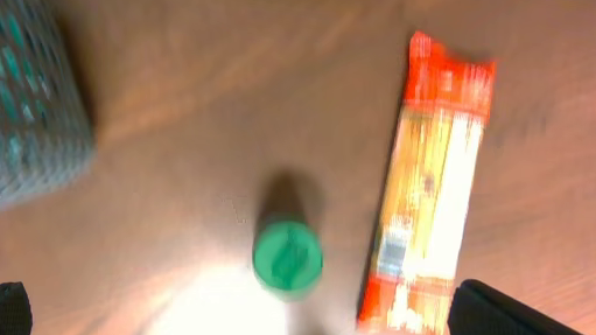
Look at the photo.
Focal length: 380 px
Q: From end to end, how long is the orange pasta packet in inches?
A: It measures roughly 11.5in.
